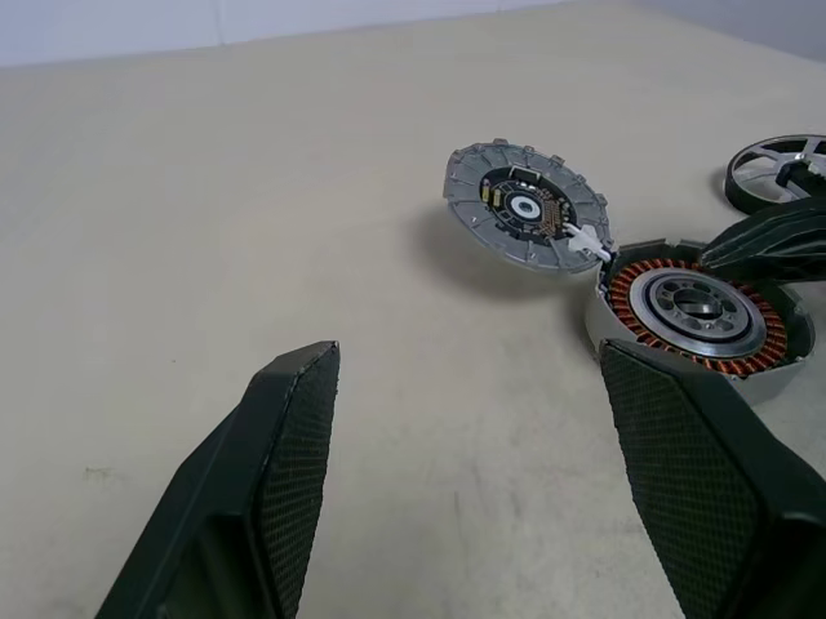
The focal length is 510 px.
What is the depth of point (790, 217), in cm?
20.6
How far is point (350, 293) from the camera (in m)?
0.24
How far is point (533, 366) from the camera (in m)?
0.22
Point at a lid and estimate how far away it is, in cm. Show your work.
Position in the image: (518, 196)
Opposite edges: (447, 176), (611, 238)
Size in the image = √((611 - 447)² + (238 - 176)²) = 175 px
Actual size ≈ 8.5 cm
Distance from the camera = focal length × actual size / size in the image = 510 × 8.5 / 175 = 24.8 cm
